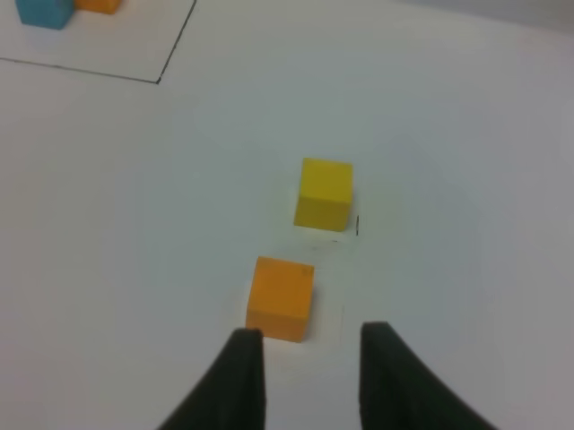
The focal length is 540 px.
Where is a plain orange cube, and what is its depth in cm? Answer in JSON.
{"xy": [281, 298], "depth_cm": 35.4}
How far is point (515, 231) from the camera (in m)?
0.464
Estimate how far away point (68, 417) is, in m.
0.328
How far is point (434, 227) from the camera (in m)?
0.455
